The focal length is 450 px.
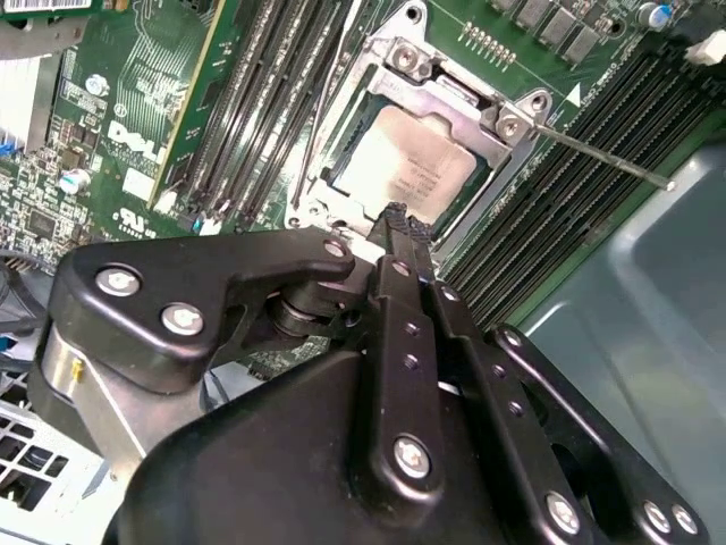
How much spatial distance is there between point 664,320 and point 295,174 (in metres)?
0.146

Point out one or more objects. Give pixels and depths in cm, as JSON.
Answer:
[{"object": "cpu", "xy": [404, 170], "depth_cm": 17.6}]

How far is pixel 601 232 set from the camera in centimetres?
19.0

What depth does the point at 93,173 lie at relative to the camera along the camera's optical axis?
0.195 meters

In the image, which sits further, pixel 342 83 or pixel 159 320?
pixel 342 83

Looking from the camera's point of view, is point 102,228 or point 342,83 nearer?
point 342,83

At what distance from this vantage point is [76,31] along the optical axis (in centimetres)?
14.2

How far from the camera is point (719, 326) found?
13.5cm

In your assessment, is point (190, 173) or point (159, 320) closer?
point (159, 320)

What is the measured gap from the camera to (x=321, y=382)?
0.078m

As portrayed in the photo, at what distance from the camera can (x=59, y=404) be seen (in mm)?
78

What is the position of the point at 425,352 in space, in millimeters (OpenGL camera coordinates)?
(13, -16, -89)

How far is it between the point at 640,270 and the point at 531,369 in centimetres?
9.6

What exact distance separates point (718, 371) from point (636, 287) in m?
0.047

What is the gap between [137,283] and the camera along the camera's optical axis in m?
0.072

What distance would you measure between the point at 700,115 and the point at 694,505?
5.18 inches

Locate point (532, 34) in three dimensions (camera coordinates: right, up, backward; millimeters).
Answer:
(59, 81, -154)

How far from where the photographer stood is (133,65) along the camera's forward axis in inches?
6.67
